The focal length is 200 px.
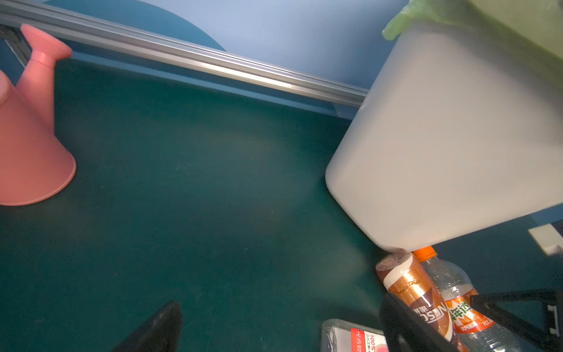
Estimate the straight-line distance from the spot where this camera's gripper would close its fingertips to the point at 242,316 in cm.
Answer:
18.2

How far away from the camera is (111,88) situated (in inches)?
14.02

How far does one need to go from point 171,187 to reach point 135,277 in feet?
0.384

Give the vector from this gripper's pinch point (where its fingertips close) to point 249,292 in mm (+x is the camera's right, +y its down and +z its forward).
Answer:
(-38, 78, 161)

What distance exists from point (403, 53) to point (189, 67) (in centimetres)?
32.4

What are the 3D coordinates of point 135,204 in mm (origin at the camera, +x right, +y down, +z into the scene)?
(-198, 24, 272)

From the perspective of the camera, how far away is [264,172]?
352 mm

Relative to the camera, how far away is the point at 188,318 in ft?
0.743

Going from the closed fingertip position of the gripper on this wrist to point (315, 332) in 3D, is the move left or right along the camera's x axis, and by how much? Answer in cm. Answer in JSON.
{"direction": "right", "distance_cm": 4.7}

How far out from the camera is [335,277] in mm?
292

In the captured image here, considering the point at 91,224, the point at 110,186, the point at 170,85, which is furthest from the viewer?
the point at 170,85

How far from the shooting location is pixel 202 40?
0.358 meters

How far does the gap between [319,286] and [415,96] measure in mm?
245

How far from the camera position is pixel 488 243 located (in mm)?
412

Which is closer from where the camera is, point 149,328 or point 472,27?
point 149,328

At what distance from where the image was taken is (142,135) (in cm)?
32.6

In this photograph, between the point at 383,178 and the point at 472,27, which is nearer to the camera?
the point at 472,27

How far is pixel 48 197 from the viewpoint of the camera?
248mm

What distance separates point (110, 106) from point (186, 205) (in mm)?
225

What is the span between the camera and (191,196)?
29.6cm

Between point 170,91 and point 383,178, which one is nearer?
point 383,178

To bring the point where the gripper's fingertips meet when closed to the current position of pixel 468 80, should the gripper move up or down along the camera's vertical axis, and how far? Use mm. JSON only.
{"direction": "up", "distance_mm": 130}

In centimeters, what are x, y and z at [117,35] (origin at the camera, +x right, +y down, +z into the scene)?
(-25.9, -22.5, 31.5)

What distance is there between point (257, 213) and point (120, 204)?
18.8 cm

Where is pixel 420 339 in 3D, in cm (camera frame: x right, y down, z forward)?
(4.6, 4.7, 6.4)

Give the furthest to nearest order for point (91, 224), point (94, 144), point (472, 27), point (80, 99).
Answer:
1. point (80, 99)
2. point (94, 144)
3. point (91, 224)
4. point (472, 27)

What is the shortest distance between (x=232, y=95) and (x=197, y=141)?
0.142m
